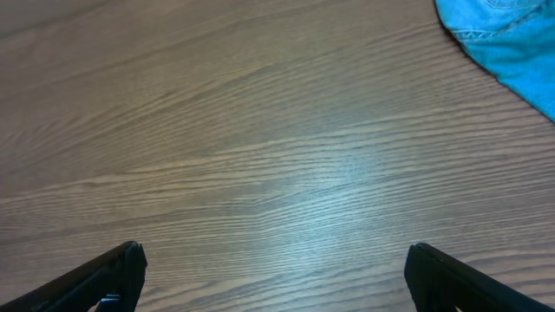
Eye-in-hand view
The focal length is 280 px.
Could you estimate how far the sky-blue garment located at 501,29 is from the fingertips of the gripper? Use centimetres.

36.9

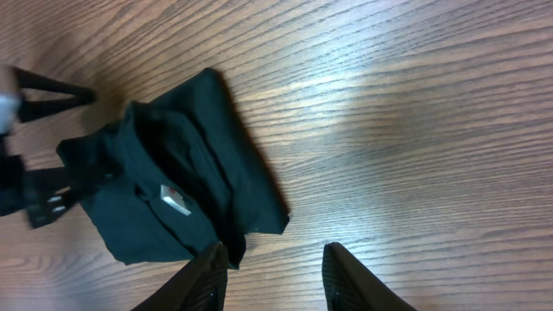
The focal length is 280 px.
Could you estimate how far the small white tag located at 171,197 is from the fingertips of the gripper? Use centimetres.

19.7

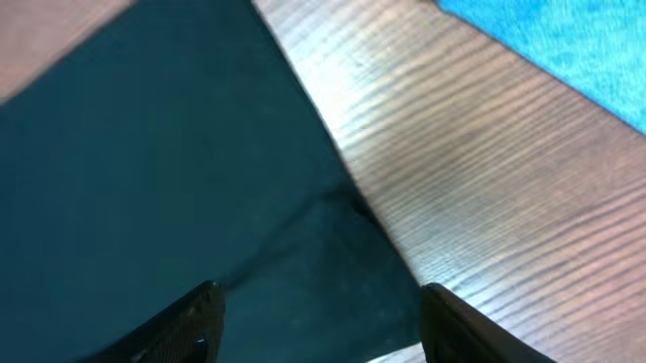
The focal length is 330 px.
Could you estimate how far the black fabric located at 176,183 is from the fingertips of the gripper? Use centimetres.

21.5

